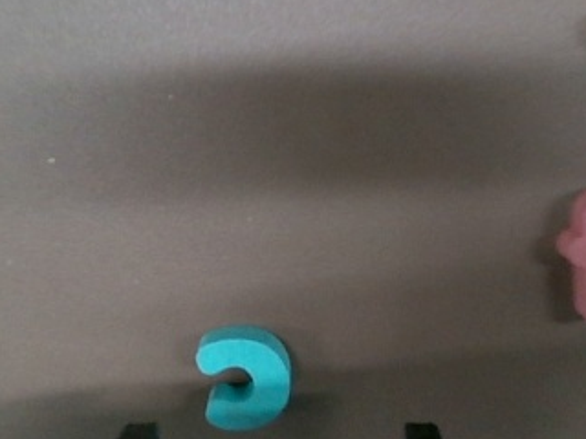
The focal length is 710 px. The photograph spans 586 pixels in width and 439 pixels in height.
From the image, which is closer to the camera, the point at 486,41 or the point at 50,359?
the point at 486,41

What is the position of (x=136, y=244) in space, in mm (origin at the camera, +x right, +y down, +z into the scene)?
(-36, 6, 168)

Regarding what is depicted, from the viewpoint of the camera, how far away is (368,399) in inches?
7.00

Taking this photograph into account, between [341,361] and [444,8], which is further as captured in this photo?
[341,361]

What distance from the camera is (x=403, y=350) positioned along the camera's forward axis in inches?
6.84

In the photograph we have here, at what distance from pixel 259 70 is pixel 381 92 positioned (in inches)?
1.09

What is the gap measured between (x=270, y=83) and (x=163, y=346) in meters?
0.069

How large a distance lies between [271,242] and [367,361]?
0.038 m

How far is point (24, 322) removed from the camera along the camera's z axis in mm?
174

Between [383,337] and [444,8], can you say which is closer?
[444,8]

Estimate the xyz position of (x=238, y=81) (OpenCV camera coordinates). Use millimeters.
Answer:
(-12, -31, 157)

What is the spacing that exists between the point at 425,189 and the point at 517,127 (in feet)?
0.082

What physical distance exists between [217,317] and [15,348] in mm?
50

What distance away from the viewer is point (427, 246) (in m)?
0.166

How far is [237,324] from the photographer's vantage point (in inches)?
6.81

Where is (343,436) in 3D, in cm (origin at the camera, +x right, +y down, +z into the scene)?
(1.3, 5.5, 18.1)

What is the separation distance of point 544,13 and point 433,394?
94mm

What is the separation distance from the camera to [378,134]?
0.159 metres

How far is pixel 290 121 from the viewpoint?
159 mm

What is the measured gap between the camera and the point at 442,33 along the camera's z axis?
15.3 cm

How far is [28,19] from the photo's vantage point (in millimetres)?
154
